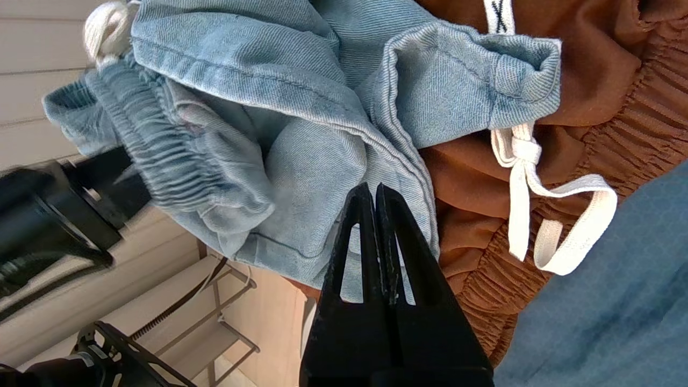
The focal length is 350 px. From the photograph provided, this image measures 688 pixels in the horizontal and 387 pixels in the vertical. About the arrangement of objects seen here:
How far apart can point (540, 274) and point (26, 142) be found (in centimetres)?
127.8

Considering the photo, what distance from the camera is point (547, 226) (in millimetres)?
194

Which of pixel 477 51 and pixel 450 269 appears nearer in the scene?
pixel 477 51

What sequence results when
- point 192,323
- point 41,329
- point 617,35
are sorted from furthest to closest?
point 192,323 > point 41,329 > point 617,35

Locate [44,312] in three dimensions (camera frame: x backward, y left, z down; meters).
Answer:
(-1.189, 1.036, 0.398)

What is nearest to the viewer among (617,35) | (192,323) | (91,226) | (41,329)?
(617,35)

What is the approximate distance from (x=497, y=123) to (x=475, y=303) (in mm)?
126

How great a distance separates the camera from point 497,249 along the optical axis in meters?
0.22

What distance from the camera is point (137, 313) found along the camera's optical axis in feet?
4.68

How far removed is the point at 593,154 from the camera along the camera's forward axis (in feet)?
0.54

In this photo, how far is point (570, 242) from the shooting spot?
17.1cm

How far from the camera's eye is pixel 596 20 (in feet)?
0.49

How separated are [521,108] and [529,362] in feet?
0.67

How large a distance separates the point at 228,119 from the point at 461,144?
0.475 feet

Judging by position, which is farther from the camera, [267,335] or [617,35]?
[267,335]

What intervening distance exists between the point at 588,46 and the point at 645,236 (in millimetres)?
114

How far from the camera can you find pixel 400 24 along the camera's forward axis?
0.18 metres

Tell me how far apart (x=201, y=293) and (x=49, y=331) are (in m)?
0.56

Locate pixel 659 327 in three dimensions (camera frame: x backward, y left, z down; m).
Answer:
(-0.203, -0.185, 0.077)

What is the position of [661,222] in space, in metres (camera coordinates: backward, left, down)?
(-0.184, -0.169, 0.014)

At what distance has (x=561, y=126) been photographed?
166mm

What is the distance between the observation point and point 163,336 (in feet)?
4.99

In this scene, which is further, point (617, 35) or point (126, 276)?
point (126, 276)
